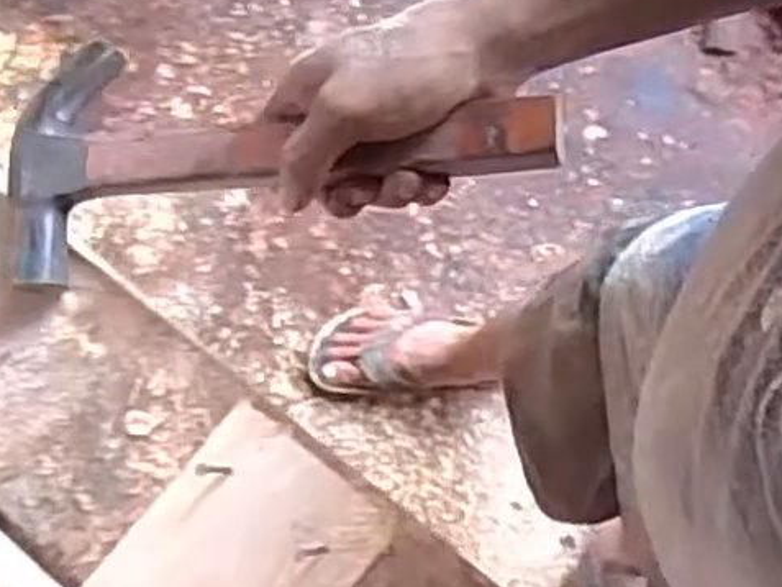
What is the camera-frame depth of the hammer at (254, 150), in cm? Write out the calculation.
Edge pixels: (12, 231), (558, 98)
True size across the view ≈ 26.4 cm
Apparent size = √((558 − 12)² + (231 − 98)²) = 562 px
Focal length ≈ 1050 px
Distance = focal length × true size / apparent size = 1050 × 26.4 / 562 = 49.3 cm
